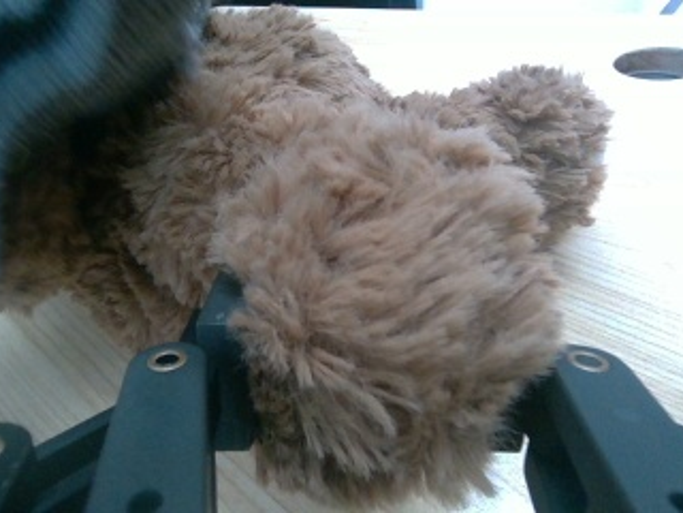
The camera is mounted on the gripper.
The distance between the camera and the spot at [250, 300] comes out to 7.5 cm.
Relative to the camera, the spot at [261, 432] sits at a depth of 7.7 cm.
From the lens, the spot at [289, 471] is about 7.5 cm away.
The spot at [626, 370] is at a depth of 7.2 cm.
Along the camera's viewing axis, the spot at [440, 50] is 38.6 cm out.
